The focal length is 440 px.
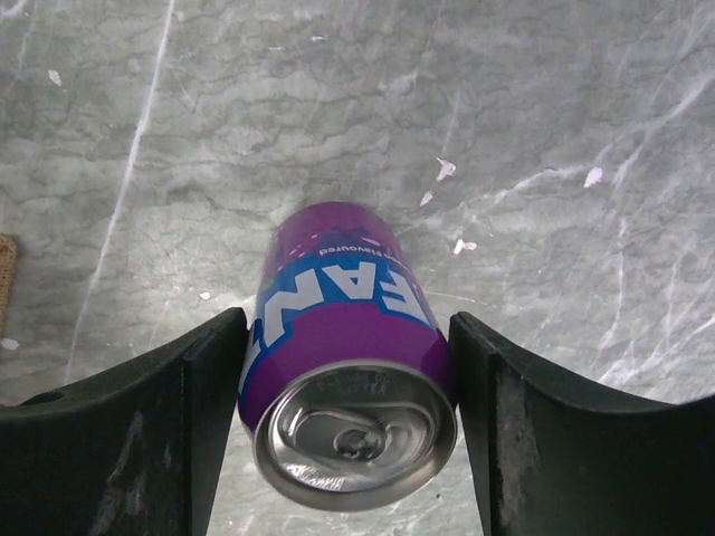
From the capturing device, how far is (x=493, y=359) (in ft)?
0.33

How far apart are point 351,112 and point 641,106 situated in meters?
0.14

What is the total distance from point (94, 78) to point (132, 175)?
39 mm

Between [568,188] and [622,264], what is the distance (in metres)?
0.06

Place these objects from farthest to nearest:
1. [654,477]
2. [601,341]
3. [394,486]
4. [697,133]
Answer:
[601,341], [697,133], [394,486], [654,477]

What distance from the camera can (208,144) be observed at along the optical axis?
187mm

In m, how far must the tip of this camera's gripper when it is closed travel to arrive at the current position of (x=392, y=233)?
0.07

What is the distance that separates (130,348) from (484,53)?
8.67 inches

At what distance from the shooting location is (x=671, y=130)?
214 millimetres

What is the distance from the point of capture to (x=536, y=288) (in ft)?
0.79

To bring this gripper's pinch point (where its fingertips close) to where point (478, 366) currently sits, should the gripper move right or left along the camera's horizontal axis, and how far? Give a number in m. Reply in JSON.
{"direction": "right", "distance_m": 0.031}

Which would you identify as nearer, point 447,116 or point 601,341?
point 447,116

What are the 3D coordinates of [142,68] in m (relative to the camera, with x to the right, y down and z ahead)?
(-0.088, -0.077, 0.172)

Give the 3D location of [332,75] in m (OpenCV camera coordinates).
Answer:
(-0.014, -0.079, 0.182)

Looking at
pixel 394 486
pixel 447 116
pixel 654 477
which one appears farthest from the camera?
pixel 447 116

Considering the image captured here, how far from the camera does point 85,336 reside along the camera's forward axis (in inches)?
8.51

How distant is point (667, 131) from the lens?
0.21m

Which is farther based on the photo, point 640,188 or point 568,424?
point 640,188

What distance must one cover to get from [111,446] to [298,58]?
15.7 centimetres

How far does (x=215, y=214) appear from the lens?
0.20 meters

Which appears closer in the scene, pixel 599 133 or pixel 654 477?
pixel 654 477

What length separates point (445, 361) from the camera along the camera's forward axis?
0.12 meters

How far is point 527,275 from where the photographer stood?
0.24 m

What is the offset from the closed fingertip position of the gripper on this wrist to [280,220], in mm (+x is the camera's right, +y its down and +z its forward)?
(-37, -38, 56)

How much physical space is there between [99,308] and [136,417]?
16.1cm

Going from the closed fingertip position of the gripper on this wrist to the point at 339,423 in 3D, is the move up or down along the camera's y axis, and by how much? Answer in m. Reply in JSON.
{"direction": "down", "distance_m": 0.023}

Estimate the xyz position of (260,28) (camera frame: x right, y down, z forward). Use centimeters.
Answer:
(-4.1, -9.3, 17.1)
